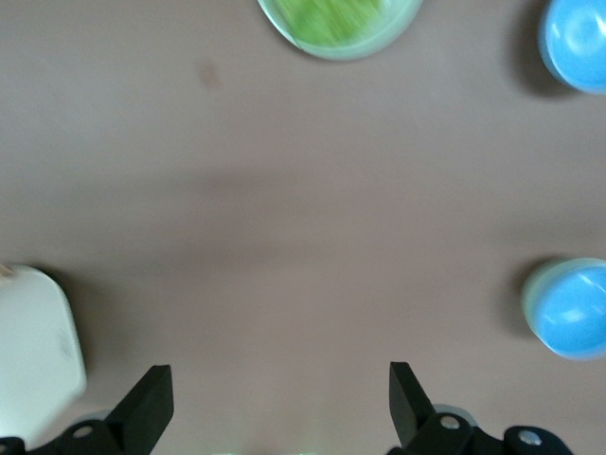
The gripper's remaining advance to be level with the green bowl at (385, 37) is 30.4 centimeters.
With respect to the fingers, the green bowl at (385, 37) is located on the right.
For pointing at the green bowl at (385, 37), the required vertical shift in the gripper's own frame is up.
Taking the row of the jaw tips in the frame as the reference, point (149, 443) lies below it.
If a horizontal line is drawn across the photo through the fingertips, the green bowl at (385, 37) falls above it.
